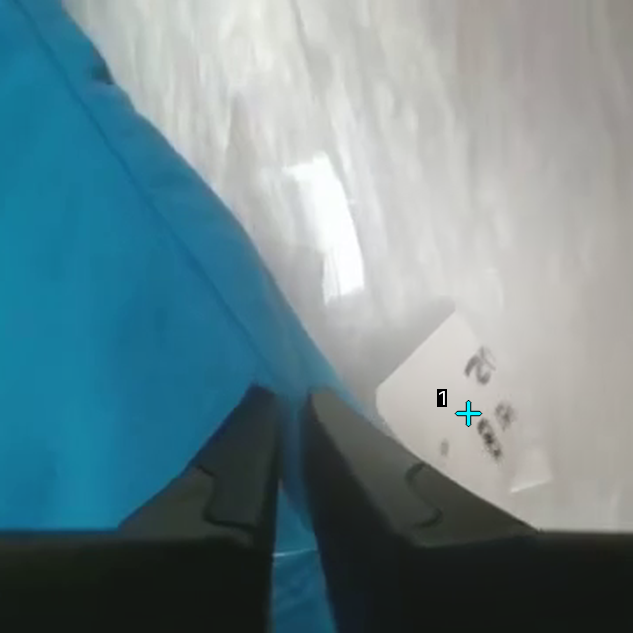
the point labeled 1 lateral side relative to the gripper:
Right.
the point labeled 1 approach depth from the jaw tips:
2.4 centimeters.
